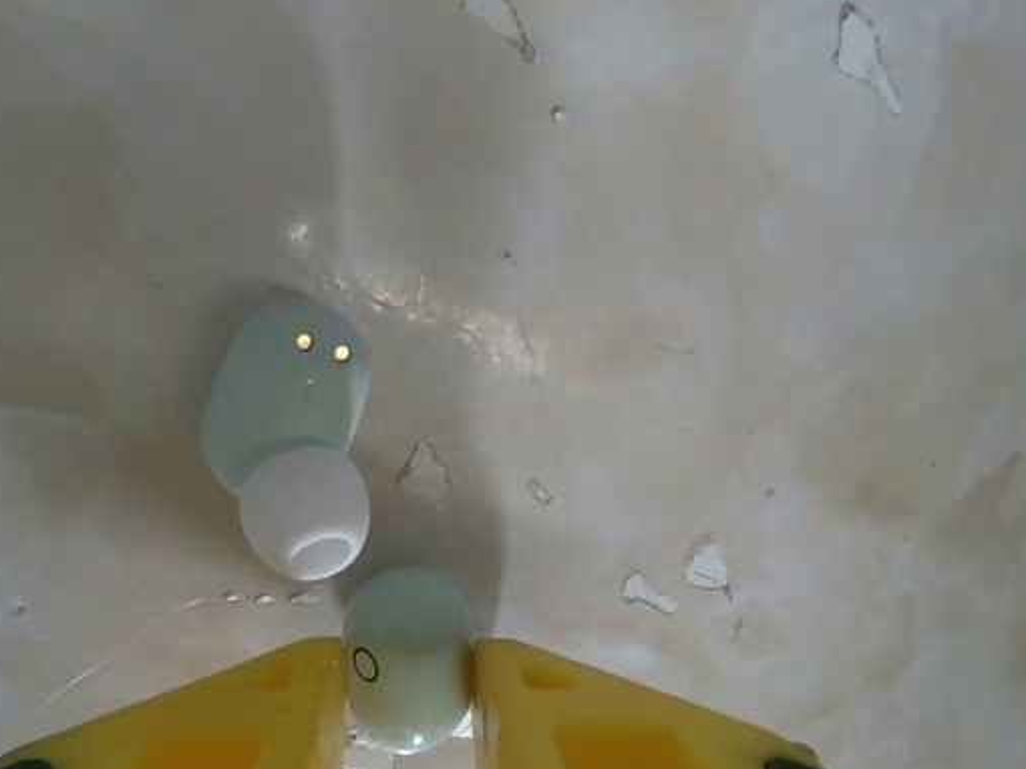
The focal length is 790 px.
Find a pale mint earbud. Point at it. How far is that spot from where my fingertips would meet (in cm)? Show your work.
Where the fingertips would meet: at (410, 678), depth: about 9.3 cm
Pale mint earbud: at (409, 645), depth: about 9.0 cm
Forward = object depth - fingertip depth = 9.0 - 9.3 = -0.3 cm
Right of the fingertips: about 0.0 cm
Down from the fingertips: about -0.5 cm
Total distance = sqrt(forward^2 + right^2 + down^2) = sqrt((-0.3)^2 + 0.0^2 + (-0.5)^2) = 0.6 cm
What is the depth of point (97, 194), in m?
0.078
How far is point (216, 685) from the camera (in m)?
0.077
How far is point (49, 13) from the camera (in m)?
0.073
